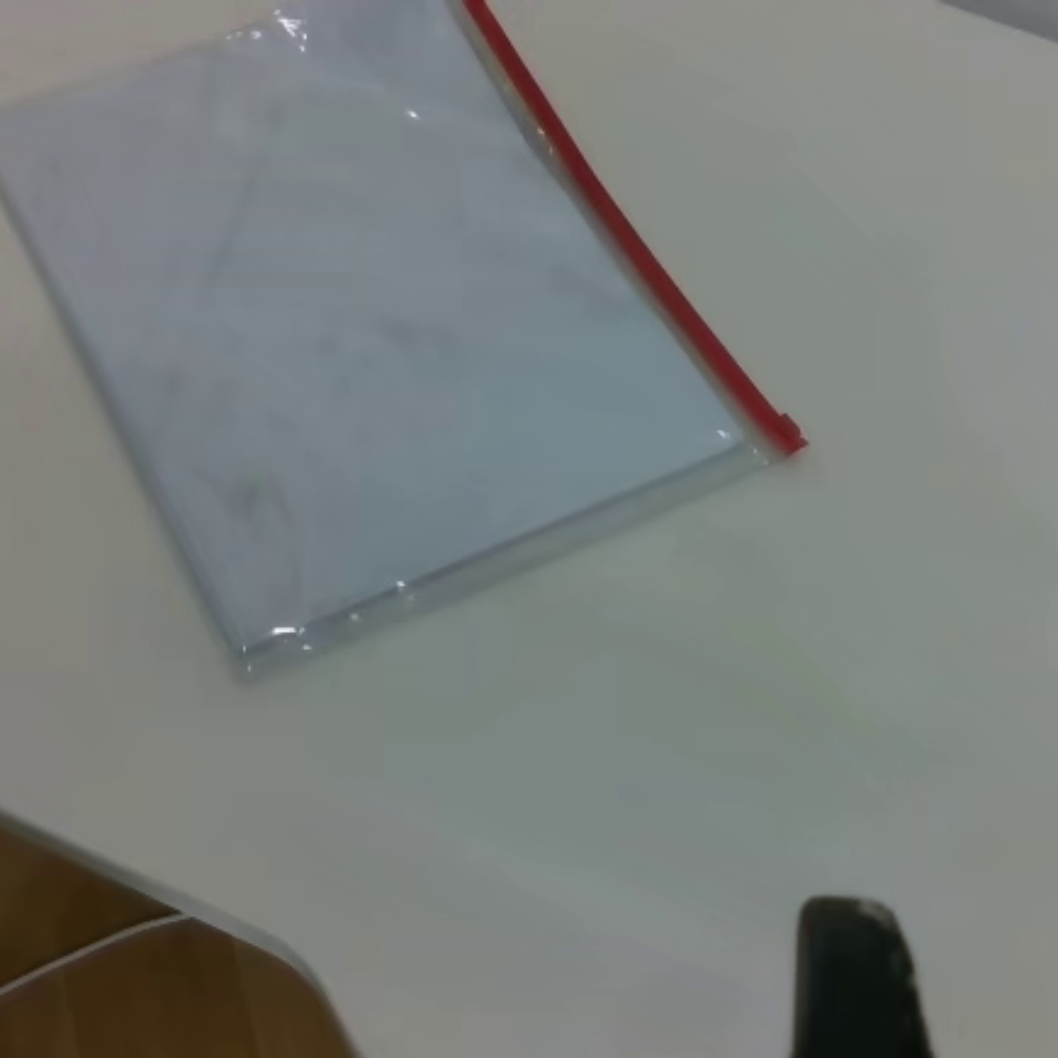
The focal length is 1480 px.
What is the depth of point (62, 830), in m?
0.485
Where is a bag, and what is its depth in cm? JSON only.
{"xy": [375, 344], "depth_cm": 60.3}
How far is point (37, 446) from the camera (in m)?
0.565
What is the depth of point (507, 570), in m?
0.552
